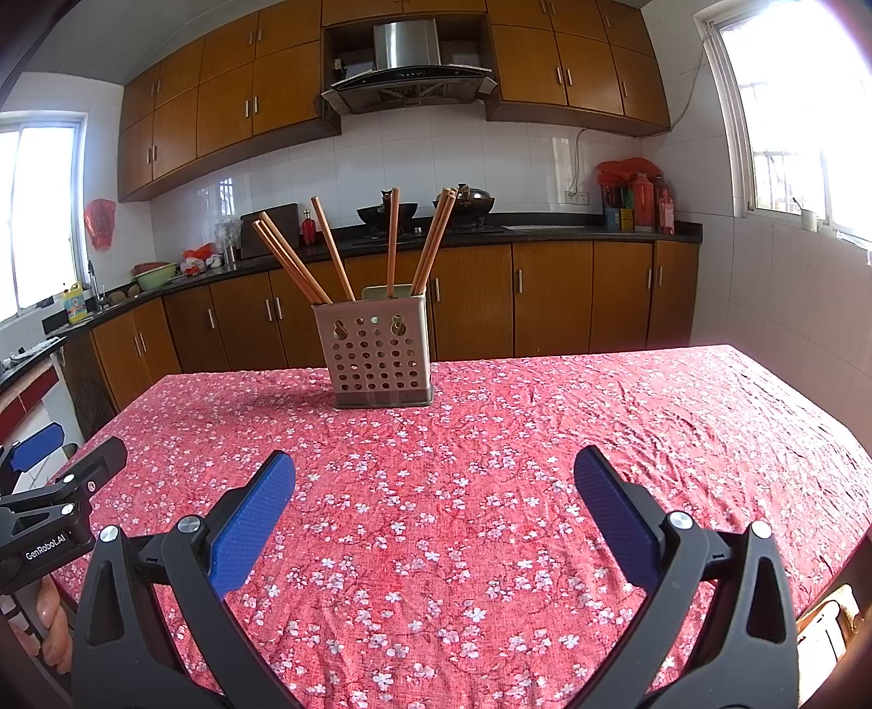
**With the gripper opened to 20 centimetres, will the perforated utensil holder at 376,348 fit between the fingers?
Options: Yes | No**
Yes

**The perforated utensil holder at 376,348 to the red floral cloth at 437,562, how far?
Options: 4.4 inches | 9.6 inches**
9.6 inches

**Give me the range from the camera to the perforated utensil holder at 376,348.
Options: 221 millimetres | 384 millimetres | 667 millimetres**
384 millimetres

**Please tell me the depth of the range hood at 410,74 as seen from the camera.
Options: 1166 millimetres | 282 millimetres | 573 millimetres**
1166 millimetres

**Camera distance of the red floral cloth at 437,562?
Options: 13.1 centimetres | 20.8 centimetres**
20.8 centimetres

